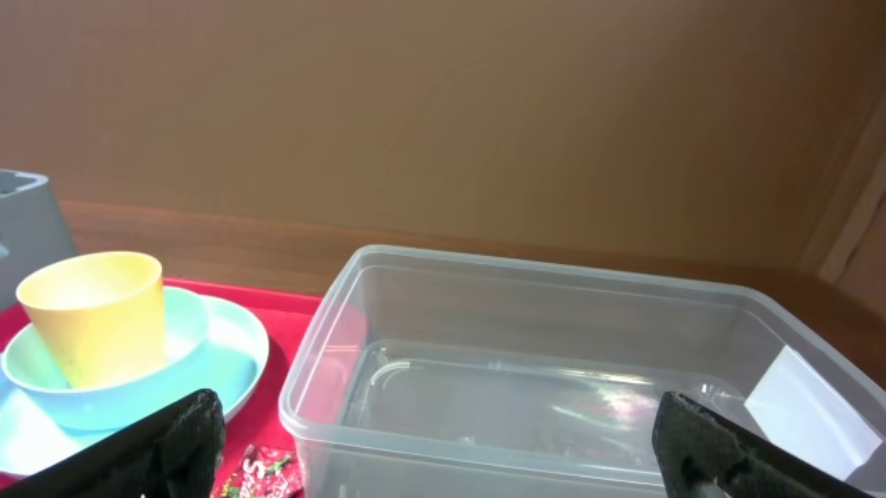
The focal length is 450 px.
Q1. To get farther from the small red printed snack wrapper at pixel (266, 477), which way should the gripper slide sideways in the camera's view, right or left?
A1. Right.

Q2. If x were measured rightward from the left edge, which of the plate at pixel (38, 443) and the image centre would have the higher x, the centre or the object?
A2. The centre.

